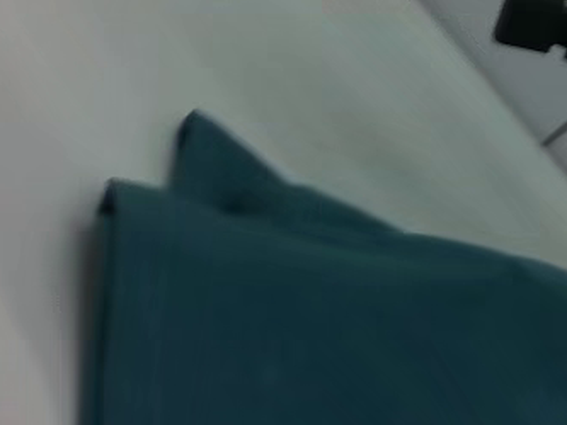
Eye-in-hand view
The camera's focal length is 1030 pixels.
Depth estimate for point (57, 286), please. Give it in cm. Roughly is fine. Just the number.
33
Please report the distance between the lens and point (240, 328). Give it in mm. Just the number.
323
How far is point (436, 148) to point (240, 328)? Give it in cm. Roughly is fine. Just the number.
33
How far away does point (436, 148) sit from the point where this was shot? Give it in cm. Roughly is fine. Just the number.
63
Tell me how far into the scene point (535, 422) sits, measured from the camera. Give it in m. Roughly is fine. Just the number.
0.36
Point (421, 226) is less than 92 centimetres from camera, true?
Yes
